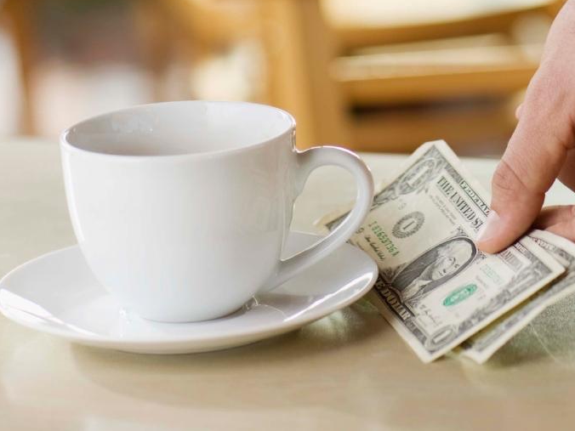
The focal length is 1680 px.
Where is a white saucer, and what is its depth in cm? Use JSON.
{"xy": [112, 327], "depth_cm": 63.1}
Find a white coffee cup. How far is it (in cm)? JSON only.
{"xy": [195, 202], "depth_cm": 60.5}
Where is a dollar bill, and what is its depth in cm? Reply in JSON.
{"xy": [442, 256], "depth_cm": 68.1}
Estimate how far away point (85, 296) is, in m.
0.664
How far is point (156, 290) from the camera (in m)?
0.619
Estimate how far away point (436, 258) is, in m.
0.682
